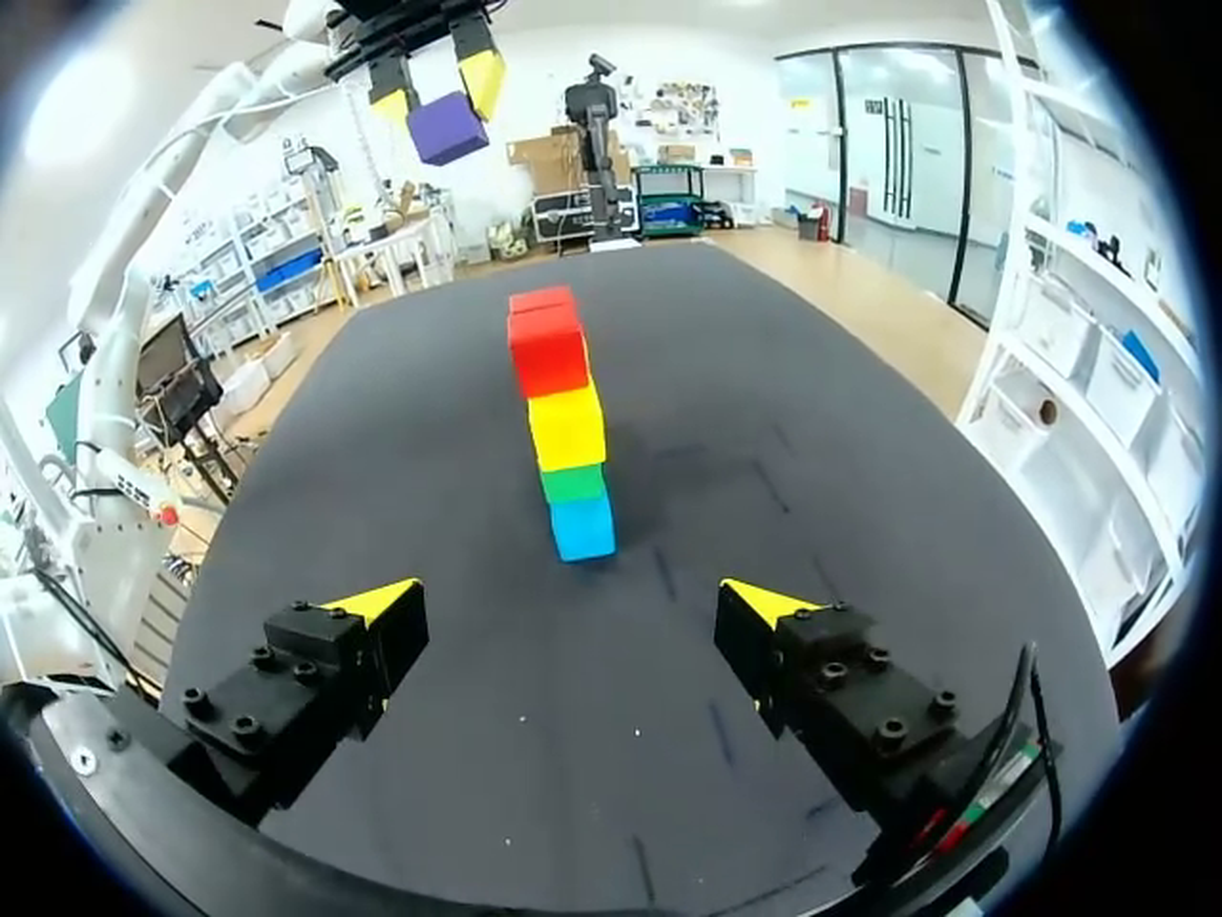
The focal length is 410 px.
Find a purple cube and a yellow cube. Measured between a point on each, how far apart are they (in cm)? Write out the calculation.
Purple cube: pixel (447, 132), depth ≈ 14.1 cm
Yellow cube: pixel (566, 421), depth ≈ 16.8 cm
Gap across the image ≈ 14.9 cm
Depth gap = 16.8 - 14.1 = 2.7 cm
Straight-line distance = sqrt(gap across the image^2 + depth gap^2) = sqrt(14.9^2 + 2.7^2) = 15.1 cm
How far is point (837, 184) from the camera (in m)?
3.060
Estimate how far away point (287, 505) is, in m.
0.273
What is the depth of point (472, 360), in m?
0.411
